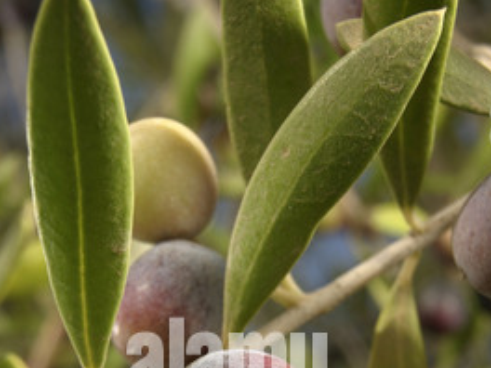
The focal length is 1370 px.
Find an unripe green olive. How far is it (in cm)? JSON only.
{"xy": [172, 181], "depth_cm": 18.9}
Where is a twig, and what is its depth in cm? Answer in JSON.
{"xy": [361, 274], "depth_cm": 18.2}
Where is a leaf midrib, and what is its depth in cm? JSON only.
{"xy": [79, 188], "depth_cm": 16.1}
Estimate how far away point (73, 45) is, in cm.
15.0
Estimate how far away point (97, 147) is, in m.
0.16
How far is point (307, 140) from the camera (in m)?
0.16
